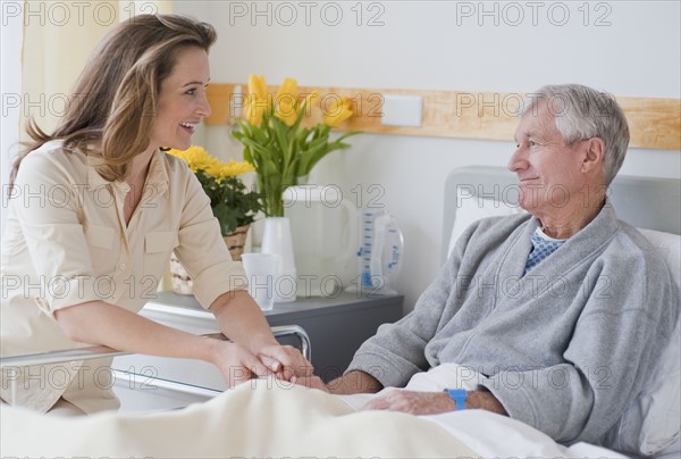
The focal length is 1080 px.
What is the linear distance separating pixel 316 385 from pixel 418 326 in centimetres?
41

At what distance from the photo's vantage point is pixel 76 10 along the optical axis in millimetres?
3049

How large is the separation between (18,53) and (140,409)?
1.02m

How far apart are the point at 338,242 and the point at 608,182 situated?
1050 millimetres

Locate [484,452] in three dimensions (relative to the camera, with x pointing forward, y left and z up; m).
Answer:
(1.78, -0.24, -0.37)

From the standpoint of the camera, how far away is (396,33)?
316 centimetres

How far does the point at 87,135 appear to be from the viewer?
2156 millimetres

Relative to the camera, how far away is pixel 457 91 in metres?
3.01

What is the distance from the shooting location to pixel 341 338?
303 cm

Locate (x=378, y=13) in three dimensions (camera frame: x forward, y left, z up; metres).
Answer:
(3.20, -0.11, 0.64)

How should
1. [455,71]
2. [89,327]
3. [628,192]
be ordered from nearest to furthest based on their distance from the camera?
[89,327] < [628,192] < [455,71]

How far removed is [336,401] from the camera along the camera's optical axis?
1908 millimetres

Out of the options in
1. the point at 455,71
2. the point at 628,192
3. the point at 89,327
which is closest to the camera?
the point at 89,327

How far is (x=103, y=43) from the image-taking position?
2158 mm

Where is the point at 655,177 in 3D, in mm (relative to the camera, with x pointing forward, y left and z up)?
(2523, -737, 121)

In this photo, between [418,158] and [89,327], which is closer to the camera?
[89,327]

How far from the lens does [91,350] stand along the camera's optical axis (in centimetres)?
203

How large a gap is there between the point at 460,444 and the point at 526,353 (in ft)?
1.61

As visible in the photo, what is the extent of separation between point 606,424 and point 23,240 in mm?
1199

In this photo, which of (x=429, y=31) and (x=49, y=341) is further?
(x=429, y=31)

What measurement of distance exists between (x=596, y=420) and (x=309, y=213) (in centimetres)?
130

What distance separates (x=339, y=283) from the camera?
320 centimetres
